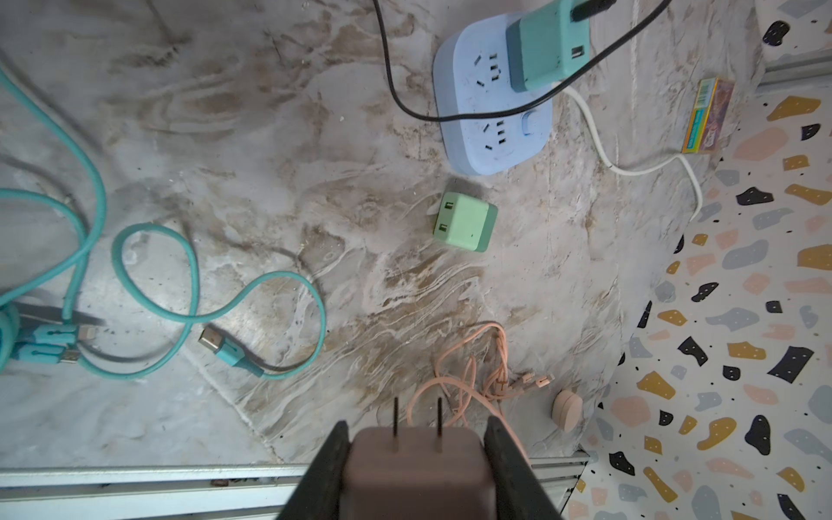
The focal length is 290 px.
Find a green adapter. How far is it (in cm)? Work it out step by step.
Location: (466, 219)
Opposite edges: (438, 214), (492, 230)
Size in the image = √((492 − 438)² + (230 − 214)²) = 56 px
Actual size ≈ 5.0 cm
Depth = focal length × actual size ÷ size in the image = 290 × 5.0 ÷ 56 = 25.9 cm
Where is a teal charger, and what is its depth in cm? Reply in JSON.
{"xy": [547, 40], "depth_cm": 18.4}
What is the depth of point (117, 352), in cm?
17.8
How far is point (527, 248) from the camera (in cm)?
32.6
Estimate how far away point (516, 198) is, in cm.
29.8
